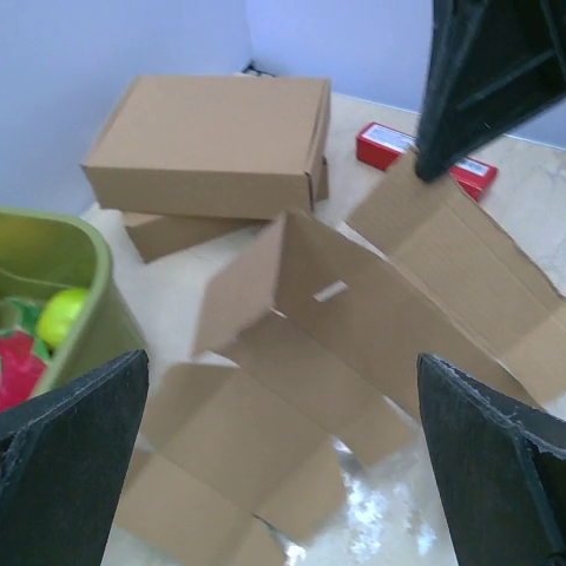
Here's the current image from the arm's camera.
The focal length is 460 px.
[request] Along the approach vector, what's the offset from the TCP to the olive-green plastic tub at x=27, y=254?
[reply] Approx. 25.2 centimetres.
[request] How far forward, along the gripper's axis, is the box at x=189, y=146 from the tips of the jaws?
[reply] 38.1 centimetres or so.
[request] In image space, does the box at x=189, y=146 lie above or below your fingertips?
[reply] In the picture, the box at x=189, y=146 is above the fingertips.
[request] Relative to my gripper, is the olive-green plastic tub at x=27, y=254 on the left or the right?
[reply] Left for the olive-green plastic tub at x=27, y=254.
